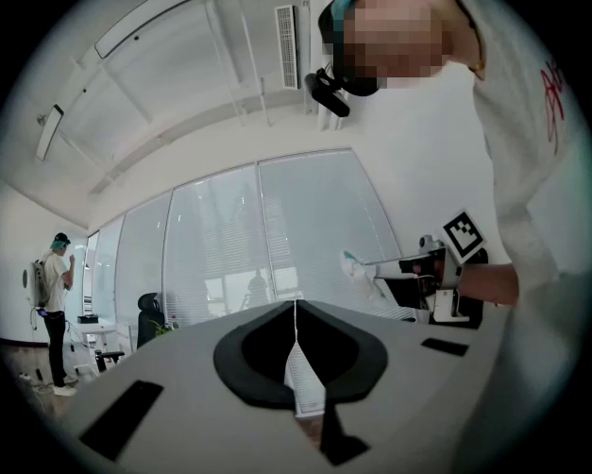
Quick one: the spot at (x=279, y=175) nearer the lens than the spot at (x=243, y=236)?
No.
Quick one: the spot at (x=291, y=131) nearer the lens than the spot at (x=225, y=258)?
No.
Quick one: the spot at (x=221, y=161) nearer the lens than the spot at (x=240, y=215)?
No.
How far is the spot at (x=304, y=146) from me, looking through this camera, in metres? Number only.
1.48
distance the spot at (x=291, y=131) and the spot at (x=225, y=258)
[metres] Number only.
1.69
